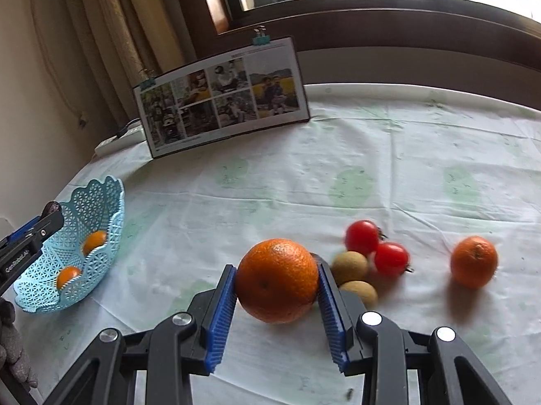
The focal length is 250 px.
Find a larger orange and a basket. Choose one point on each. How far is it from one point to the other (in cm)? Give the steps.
Larger orange: at (277, 273), depth ≈ 10.3 cm
Basket: at (94, 207), depth ≈ 31.0 cm
Difference in the image plane ≈ 27.4 cm
Depth difference = 31.0 - 10.3 = 20.7 cm
Distance = sqrt(difference in the image plane^2 + depth difference^2) = sqrt(27.4^2 + 20.7^2) = 34.3 cm
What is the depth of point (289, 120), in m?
0.39
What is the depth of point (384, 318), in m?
0.07
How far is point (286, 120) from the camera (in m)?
0.39
